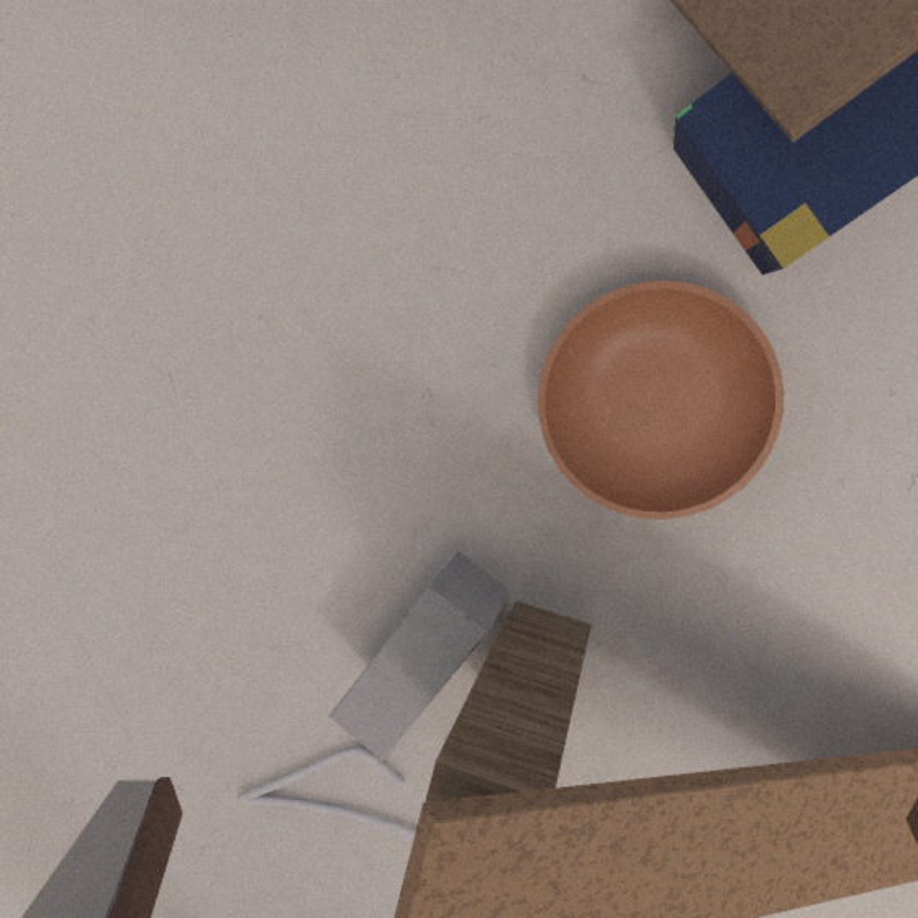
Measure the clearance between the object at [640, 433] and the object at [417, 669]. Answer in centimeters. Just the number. 6
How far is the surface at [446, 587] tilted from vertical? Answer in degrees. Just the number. 1
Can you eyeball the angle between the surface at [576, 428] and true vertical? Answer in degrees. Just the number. 51
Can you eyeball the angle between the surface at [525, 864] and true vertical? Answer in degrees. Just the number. 50
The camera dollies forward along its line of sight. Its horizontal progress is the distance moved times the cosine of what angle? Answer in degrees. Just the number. 73
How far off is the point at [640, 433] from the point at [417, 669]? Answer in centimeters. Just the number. 13
